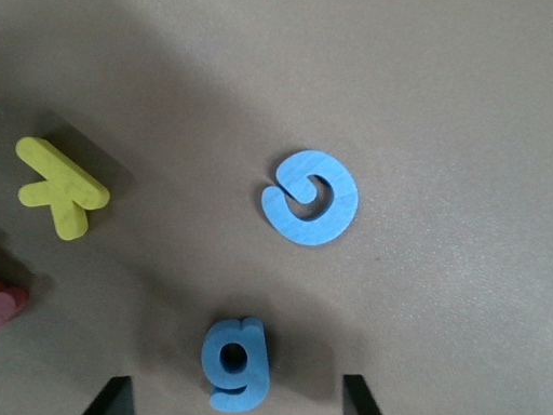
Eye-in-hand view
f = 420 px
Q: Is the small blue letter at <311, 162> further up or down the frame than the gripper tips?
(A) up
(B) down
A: (A)
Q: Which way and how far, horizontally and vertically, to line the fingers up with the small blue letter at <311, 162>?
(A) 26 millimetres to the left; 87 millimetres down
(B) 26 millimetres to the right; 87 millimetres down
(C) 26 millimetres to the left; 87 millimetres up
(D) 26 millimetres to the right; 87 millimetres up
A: (D)
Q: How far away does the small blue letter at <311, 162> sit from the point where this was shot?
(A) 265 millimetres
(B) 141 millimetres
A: (B)
